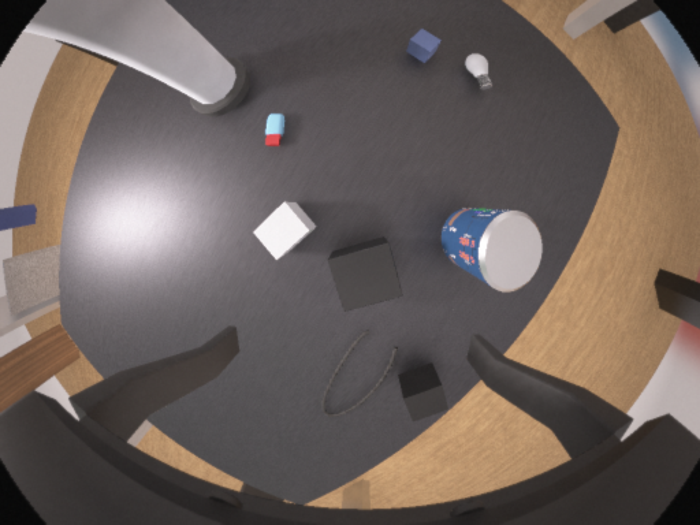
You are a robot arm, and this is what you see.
distance between the plug @ 275,130 and the can @ 494,245 = 263 mm
the box @ 365,274/the can @ 494,245 farther from lens = The box
range the point at 499,174 to the point at 272,305 = 349 mm
the plug @ 275,130 depth estimate = 258 mm
the bulb @ 479,70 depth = 220 mm
the cube @ 423,45 depth estimate = 213 mm
